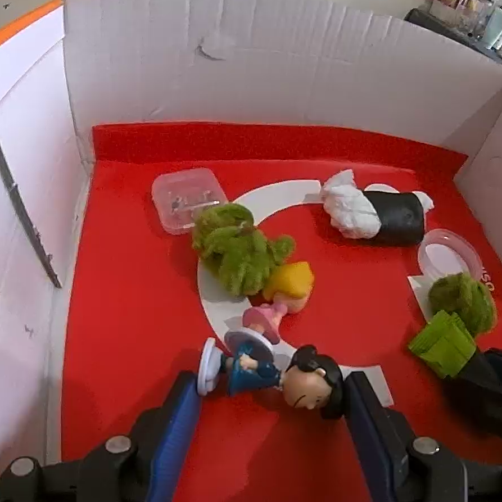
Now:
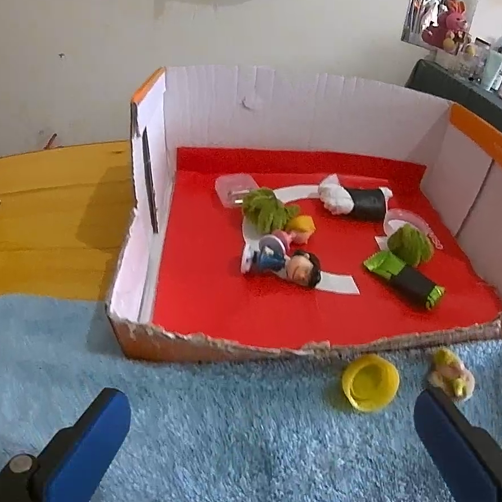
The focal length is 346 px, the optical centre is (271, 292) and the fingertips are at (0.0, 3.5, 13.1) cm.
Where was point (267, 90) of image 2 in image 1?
[243, 26]
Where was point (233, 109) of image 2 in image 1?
[183, 58]
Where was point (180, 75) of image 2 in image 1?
[90, 7]
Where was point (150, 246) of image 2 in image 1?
[46, 317]
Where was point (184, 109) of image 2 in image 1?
[100, 62]
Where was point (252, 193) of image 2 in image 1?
[211, 218]
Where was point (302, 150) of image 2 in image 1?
[295, 125]
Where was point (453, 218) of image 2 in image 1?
out of view
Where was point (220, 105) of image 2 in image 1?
[160, 53]
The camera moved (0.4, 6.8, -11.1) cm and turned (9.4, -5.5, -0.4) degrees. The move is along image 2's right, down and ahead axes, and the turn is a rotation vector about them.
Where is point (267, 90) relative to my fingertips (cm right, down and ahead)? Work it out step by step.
Match in image 1: (243, 26)
Lens distortion: too large to triangulate
Depth by eye ≈ 26.8 cm
Right of the camera ≈ -0.3 cm
Down from the camera ≈ -17.8 cm
Offset = (right, down, depth) − fingertips = (-0.3, -17.8, 26.8) − (0.0, 3.5, 13.1) = (-0.3, -21.3, 13.7) cm
If I closed now, would that point be between the fingertips? no
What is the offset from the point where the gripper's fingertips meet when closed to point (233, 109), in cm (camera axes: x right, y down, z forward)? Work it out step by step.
Match in image 1: (183, 58)
Lens distortion: too large to triangulate
Depth by eye ≈ 27.6 cm
Right of the camera ≈ -3.4 cm
Down from the camera ≈ -16.3 cm
Offset = (right, down, depth) − fingertips = (-3.4, -16.3, 27.6) − (0.0, 3.5, 13.1) = (-3.4, -19.8, 14.5) cm
If I closed now, would that point be between the fingertips? no
